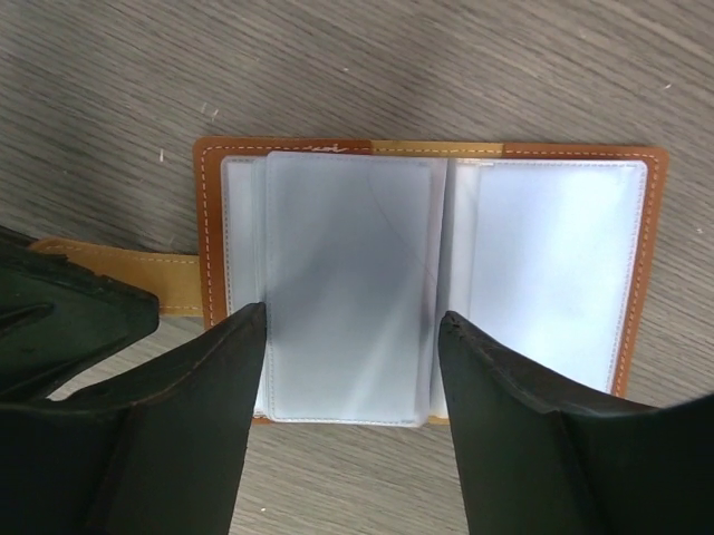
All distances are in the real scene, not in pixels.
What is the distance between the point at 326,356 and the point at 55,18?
13.7 centimetres

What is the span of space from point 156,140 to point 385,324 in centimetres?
9.8

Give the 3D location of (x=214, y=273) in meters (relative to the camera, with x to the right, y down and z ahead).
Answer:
(-0.049, 0.002, 0.150)

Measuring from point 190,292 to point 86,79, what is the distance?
0.248 ft

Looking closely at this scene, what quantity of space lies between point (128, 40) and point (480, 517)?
0.167 metres

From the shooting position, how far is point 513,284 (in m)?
0.152

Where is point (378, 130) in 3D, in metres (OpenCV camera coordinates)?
(0.007, -0.045, 0.145)

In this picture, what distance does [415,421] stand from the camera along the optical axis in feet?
0.527

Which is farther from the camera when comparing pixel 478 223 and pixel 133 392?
pixel 478 223

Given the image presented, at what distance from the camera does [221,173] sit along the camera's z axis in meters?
0.143

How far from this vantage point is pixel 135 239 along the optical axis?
0.150 meters

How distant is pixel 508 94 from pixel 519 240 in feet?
0.160

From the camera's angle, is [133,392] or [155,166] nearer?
[133,392]

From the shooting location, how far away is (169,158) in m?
0.144

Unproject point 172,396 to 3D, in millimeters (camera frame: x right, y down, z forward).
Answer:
(-33, 23, 77)

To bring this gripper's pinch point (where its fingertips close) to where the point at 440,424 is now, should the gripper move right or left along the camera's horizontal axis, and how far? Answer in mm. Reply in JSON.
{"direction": "right", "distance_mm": 35}

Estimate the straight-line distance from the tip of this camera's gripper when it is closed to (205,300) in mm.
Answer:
51

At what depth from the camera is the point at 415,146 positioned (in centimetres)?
14.5

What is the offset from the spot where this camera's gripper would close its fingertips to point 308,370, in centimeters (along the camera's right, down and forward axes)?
(-1.5, 1.9, 0.4)

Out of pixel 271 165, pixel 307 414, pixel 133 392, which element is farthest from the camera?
pixel 307 414

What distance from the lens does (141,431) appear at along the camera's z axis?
0.066 metres

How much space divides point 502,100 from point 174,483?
0.460 ft

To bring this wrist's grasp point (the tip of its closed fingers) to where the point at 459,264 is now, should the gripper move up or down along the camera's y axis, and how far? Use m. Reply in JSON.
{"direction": "up", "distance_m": 0.019}

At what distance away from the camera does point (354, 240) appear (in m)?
0.143

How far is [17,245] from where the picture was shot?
107mm

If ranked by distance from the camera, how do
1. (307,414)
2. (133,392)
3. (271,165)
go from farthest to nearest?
(307,414) > (271,165) > (133,392)

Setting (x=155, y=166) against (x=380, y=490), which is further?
(x=380, y=490)
